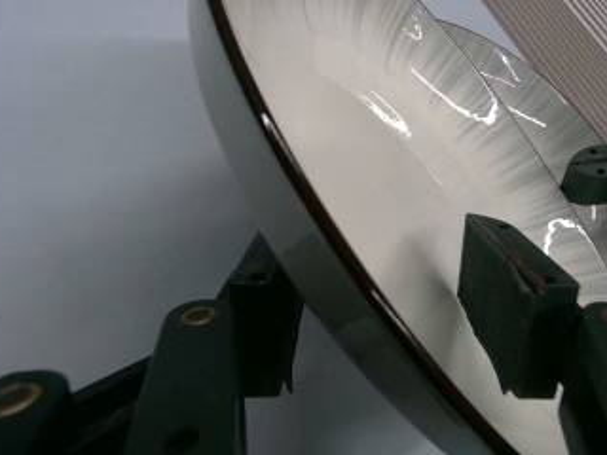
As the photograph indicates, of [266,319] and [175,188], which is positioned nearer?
[266,319]

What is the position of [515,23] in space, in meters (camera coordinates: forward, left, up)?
(0.329, -0.178, 0.172)

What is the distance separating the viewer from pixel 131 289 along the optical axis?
13.1cm

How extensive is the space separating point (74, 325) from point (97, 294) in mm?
10

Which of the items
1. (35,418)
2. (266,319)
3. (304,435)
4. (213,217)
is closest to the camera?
(35,418)

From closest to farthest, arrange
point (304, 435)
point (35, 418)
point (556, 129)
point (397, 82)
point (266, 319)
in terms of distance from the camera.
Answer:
1. point (35, 418)
2. point (266, 319)
3. point (304, 435)
4. point (397, 82)
5. point (556, 129)

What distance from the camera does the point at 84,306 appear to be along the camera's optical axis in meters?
0.124

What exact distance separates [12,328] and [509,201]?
0.640 ft

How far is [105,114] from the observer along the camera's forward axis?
15.6cm

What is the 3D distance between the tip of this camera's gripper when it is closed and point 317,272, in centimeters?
5.6

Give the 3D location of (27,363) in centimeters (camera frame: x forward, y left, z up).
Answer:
(11.3, 7.1, -3.5)

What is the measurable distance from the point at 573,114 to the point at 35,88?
24.6cm

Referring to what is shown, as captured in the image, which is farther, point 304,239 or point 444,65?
point 444,65

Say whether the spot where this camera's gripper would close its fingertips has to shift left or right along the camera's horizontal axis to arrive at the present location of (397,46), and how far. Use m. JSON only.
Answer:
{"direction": "right", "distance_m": 0.021}

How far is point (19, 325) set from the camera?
0.383 ft

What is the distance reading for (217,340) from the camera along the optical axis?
6.3 cm

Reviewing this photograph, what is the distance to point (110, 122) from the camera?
156 millimetres

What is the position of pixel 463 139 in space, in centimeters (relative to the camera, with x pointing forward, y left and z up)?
(19.4, -7.8, 4.3)

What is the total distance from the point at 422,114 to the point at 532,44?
0.215m

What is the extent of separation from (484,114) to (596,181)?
0.198 feet

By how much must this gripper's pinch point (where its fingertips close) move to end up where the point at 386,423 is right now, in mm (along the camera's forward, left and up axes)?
(25, -7, -59)

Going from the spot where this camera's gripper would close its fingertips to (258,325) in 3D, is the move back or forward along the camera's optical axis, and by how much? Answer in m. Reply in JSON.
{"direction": "back", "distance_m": 0.035}

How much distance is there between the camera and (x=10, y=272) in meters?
0.122

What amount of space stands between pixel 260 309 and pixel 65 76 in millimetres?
133

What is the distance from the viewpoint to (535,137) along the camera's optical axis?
211 mm

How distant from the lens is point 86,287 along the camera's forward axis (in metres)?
0.127
